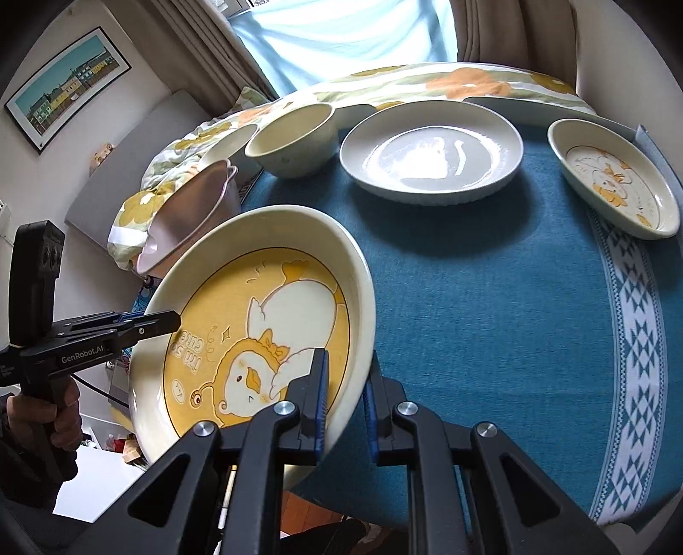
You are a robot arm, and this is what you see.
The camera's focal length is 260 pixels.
(1) Which is farther from the spot the photo was taken from, point (457,267) or point (386,226)?
Solution: point (386,226)
(2) Which is farther from the spot the photo was taken from, point (139,413) or point (228,452)?
Solution: point (139,413)
(3) Which is farther from the spot the photo was taken from, point (447,440) or point (233,214)?
Solution: point (233,214)
(4) In this picture, how far from the camera is point (506,246) (cm)?
Solution: 16.4 centimetres
(5) how far is point (139,413) from point (447,440) in real life
(Unit: cm)
Solution: 20.1 centimetres
(6) What is the direct line distance between point (228,452) and point (233,214) (cm)?
Solution: 23.2 centimetres
(7) Point (506,246) from point (386,226), distance (cm)?
Solution: 9.8 centimetres
